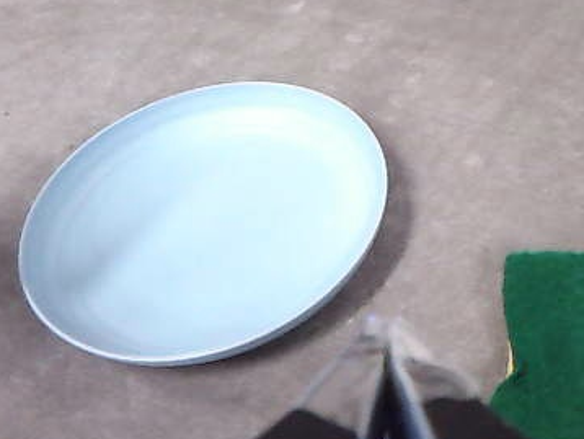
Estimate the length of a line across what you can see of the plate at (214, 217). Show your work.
Actual size: about 19.7 cm
Opposite edges: (34, 309), (376, 139)
Size in the image = sqrt((376 - 34)^2 + (309 - 139)^2) = 382 px
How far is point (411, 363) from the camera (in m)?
0.113
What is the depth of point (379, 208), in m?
0.388
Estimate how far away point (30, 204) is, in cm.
45.2
